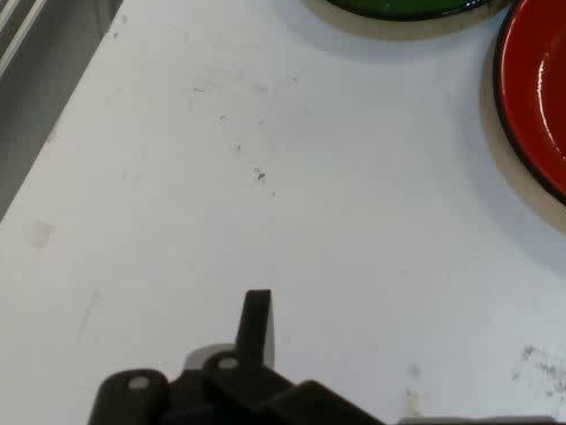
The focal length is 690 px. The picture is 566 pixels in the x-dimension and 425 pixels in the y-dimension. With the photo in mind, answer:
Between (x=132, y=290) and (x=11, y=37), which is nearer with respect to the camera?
(x=132, y=290)

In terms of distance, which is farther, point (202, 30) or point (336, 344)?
point (202, 30)

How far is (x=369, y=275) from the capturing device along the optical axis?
0.476m

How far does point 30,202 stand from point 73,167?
0.143 ft

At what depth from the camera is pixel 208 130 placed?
1.777 ft

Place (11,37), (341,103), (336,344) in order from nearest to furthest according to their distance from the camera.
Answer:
(336,344) < (341,103) < (11,37)

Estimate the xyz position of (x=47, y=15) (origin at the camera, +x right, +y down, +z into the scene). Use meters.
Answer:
(-0.244, -0.205, 0.720)

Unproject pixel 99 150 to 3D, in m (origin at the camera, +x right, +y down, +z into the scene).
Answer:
(-0.147, -0.050, 0.558)

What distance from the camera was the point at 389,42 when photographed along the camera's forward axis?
530 mm

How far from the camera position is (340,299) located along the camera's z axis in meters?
0.476

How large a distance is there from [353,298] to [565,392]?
0.143m

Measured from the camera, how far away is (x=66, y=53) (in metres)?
0.869

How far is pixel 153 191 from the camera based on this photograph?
0.535 meters

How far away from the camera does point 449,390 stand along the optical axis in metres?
0.443

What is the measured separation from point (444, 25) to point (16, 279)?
38.1cm

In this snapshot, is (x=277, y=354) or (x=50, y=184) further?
(x=50, y=184)

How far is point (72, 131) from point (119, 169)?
5.8 centimetres

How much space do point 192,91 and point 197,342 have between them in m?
0.200

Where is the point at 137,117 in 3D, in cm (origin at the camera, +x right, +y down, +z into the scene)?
(-11.8, -7.7, 56.0)

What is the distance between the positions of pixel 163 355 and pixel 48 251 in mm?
128

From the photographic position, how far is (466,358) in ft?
1.464

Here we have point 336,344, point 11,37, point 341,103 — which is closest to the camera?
point 336,344

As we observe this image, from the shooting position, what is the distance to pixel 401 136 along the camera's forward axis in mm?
503
